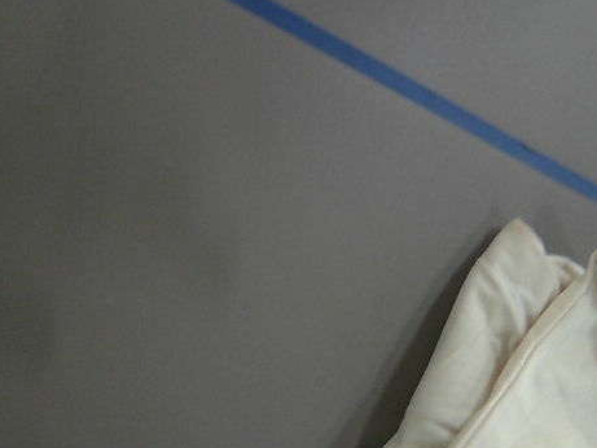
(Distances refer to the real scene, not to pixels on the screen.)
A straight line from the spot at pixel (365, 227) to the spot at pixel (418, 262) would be 3 cm long.
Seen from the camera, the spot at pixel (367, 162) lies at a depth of 26 cm.
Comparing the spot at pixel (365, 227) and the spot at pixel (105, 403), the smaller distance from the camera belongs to the spot at pixel (105, 403).
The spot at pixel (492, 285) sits 27 cm from the camera.
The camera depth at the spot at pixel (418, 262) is 27 cm.
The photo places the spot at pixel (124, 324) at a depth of 22 cm.
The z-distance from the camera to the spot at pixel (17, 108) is 22 cm.
